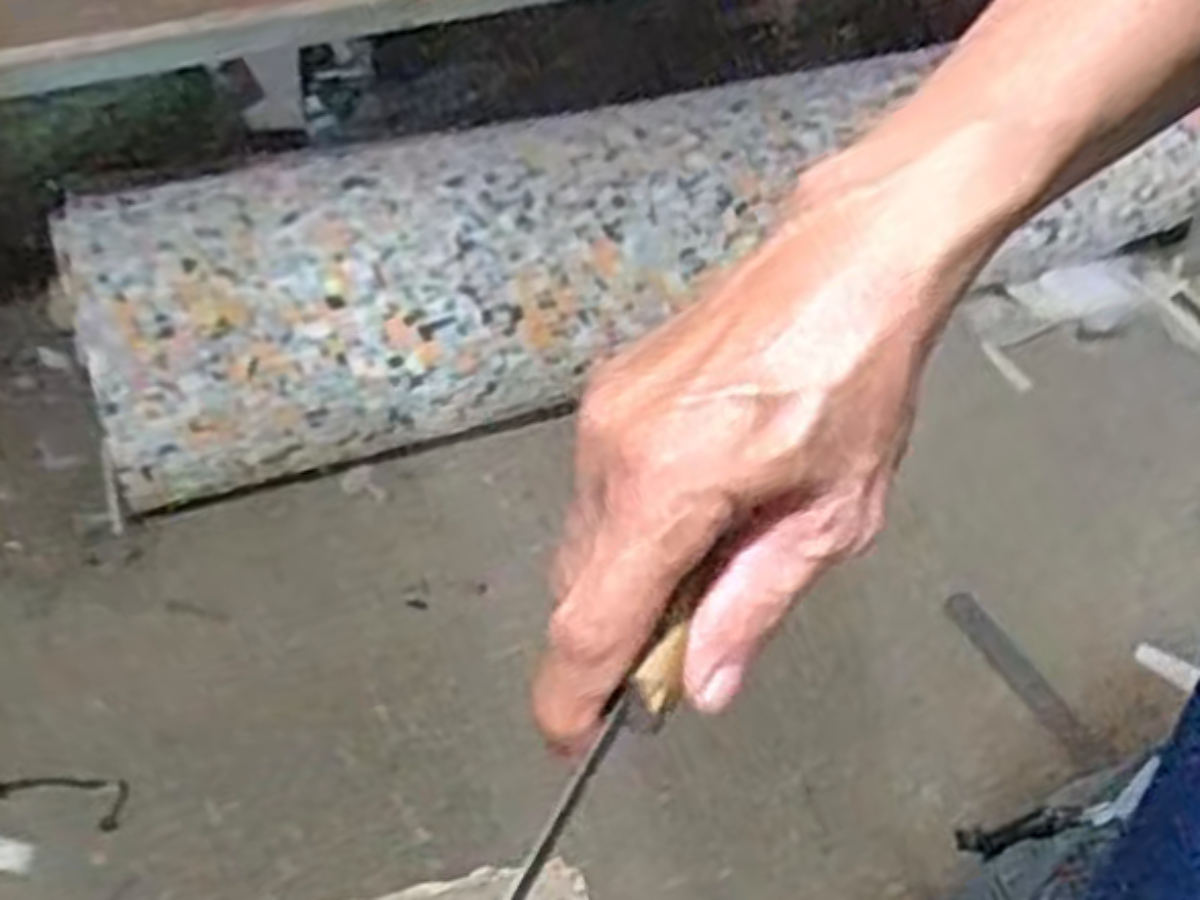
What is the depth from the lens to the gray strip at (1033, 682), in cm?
164.0
